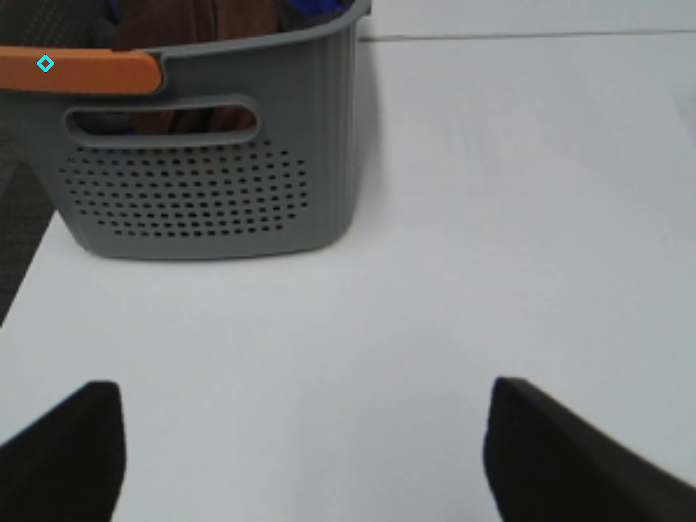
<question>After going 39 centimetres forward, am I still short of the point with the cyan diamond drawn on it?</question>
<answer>no</answer>
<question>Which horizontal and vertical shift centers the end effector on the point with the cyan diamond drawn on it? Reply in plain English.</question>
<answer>Adjust 13.4 centimetres left and 5.8 centimetres up.</answer>
